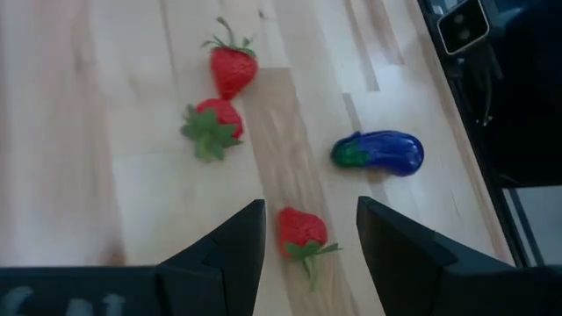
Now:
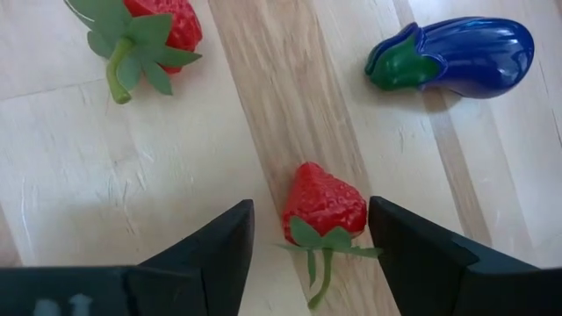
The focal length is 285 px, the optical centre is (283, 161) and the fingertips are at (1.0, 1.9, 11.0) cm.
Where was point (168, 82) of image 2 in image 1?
[222, 154]
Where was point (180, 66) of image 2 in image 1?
[229, 146]
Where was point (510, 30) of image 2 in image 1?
[412, 140]
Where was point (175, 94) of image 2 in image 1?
[222, 160]
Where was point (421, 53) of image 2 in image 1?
[361, 149]
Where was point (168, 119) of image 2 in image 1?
[217, 174]
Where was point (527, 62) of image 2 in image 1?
[421, 159]
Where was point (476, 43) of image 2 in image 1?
[393, 145]
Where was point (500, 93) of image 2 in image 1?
[410, 174]
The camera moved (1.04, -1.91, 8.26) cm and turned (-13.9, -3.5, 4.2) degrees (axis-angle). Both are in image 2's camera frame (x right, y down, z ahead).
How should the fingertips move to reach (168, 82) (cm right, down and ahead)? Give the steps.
Same point in image 1: (222, 154)
Lens distortion: small
With the camera's turn undone = (222, 154) rotated by (13.9, 3.5, -4.2) degrees = (235, 88)
Shift in x = 235 − 168 = 67 px
Pixels from centre = 235 − 283 = -48 px
Depth = (focal length × move right − pixels from centre × move ahead) ÷ shift = (285 × 1.04 − (-48) × 8.26) ÷ 67 = (296.4 − (-396.48)) ÷ 67 = 692.88 ÷ 67 = 10.3 cm
Right of the camera = (x − centre x) × depth ÷ focal length = (168 − 283) × 10.3 ÷ 285 = -4.2 cm
Down from the camera = (y − centre y) × depth ÷ focal length = (82 − 161) × 10.3 ÷ 285 = -2.9 cm
Offset = (right, down, depth) − fingertips = (-4.2, -2.9, 10.3) − (1.0, 1.9, 11.0) = (-5.2, -4.8, -0.7) cm
Between the fingers? no
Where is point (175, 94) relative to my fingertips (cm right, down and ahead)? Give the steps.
Same point in image 1: (222, 160)
Lens distortion: small
With the camera's turn undone = (222, 160) rotated by (13.9, 3.5, -4.2) degrees = (236, 94)
Shift in x = 236 − 175 = 61 px
Pixels from centre = 236 − 283 = -47 px
Depth = (focal length × move right − pixels from centre × move ahead) ÷ shift = (285 × 1.04 − (-47) × 8.26) ÷ 61 = (296.4 − (-388.22)) ÷ 61 = 684.62 ÷ 61 = 11.2 cm
Right of the camera = (x − centre x) × depth ÷ focal length = (175 − 283) × 11.2 ÷ 285 = -4.2 cm
Down from the camera = (y − centre y) × depth ÷ focal length = (94 − 161) × 11.2 ÷ 285 = -2.6 cm
Offset = (right, down, depth) − fingertips = (-4.2, -2.6, 11.2) − (1.0, 1.9, 11.0) = (-5.2, -4.5, 0.2) cm
Between the fingers? no
